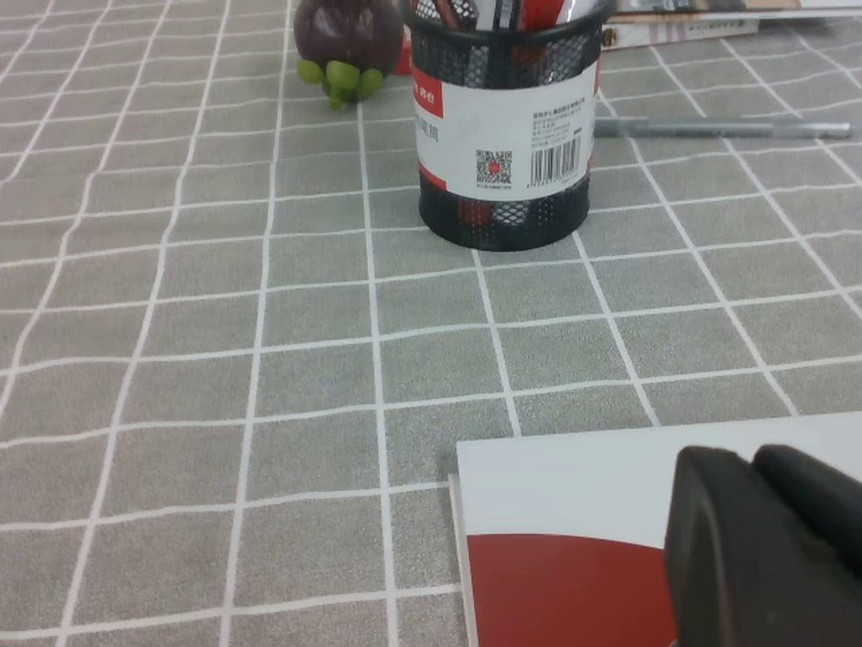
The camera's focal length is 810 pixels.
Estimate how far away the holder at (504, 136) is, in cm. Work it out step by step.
Real size: about 7.8 cm
Opposite edges: (415, 126), (594, 126)
Size in the image = 594 - 415 = 179 px
Depth = focal length * real size / size in the image = 810 * 7.8 / 179 = 35.3 cm
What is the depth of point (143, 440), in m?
0.298
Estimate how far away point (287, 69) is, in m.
0.547
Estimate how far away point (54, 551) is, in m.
0.264
